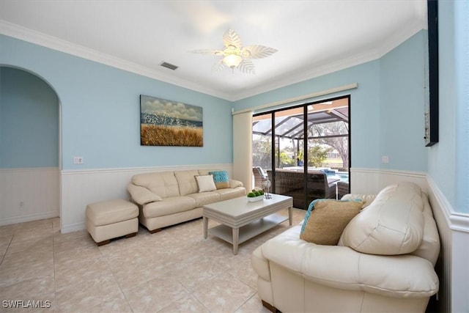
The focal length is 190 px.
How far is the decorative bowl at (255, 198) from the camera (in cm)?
277.6
